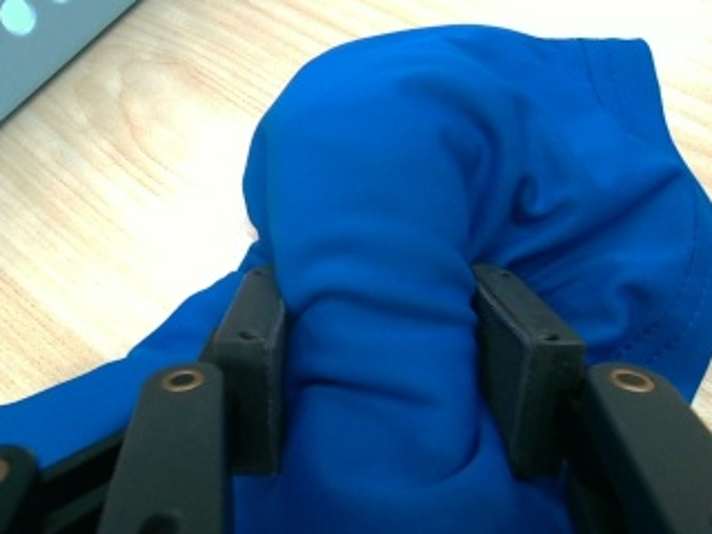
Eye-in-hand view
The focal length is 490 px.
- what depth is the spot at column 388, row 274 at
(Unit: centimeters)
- 8.2 centimeters
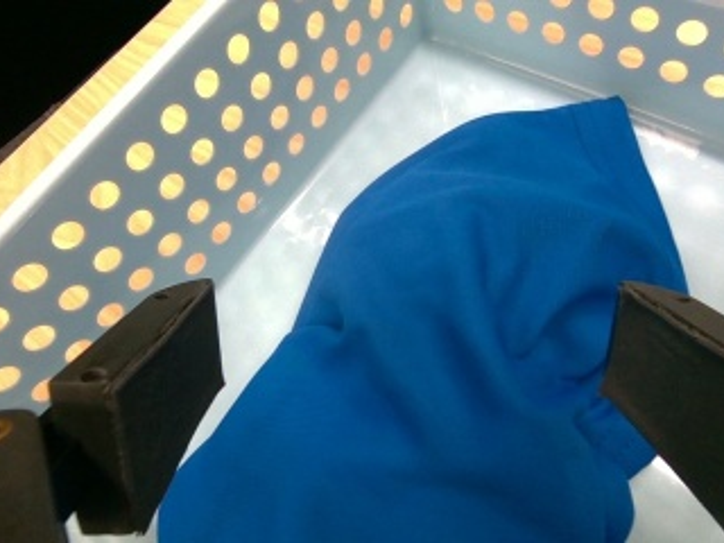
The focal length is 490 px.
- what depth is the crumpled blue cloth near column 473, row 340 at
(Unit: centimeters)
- 12.2 centimeters
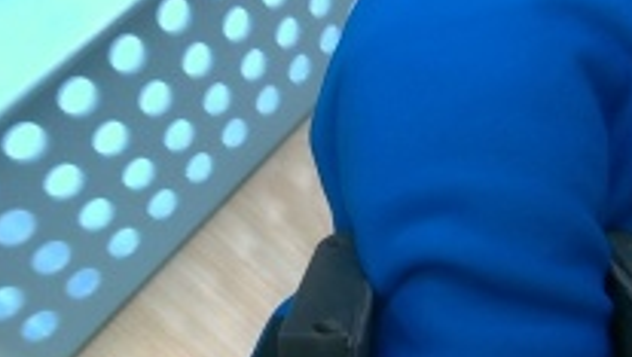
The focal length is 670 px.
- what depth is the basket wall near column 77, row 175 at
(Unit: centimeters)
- 17.0 centimeters
